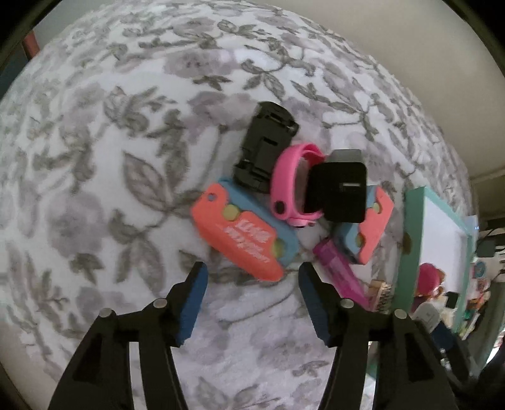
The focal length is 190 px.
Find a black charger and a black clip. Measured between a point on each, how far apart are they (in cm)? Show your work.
Black charger: at (341, 192), depth ~ 8.4 cm
Black clip: at (265, 155), depth ~ 9.1 cm
Difference in the image plane ~ 4.0 cm
Depth difference = 9.1 - 8.4 = 0.7 cm
Straight-line distance = sqrt(difference in the image plane**2 + depth difference**2) = sqrt(4.0**2 + 0.7**2) = 4.1 cm
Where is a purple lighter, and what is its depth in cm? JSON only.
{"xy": [341, 274], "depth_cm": 10.3}
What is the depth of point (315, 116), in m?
0.126
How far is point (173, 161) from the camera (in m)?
0.102
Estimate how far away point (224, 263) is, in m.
0.102
